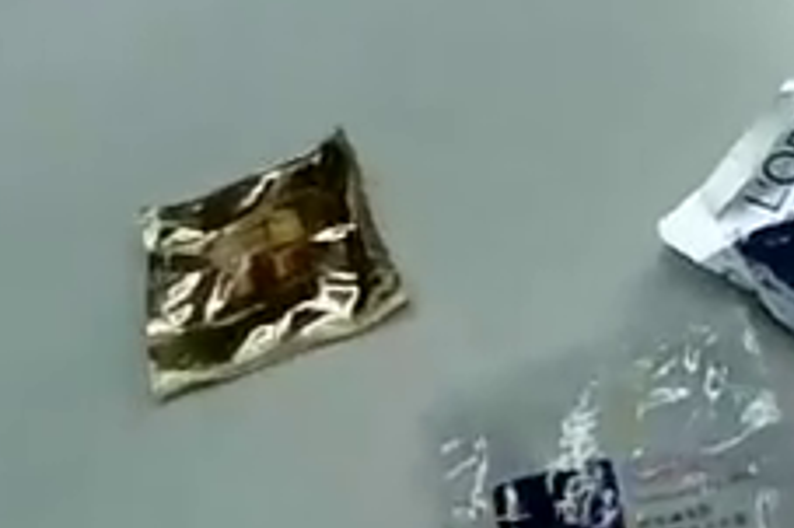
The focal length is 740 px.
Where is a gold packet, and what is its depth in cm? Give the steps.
Location: (267, 267)
Edge pixels: (148, 307), (371, 224)
Apparent size = √((371 - 148)² + (307 - 224)²) = 238 px
True size ≈ 6.2 cm
Depth = focal length × true size / apparent size = 740 × 6.2 / 238 = 19.3 cm
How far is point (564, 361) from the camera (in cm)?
14.9
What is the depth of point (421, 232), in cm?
18.0
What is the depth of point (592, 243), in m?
0.168
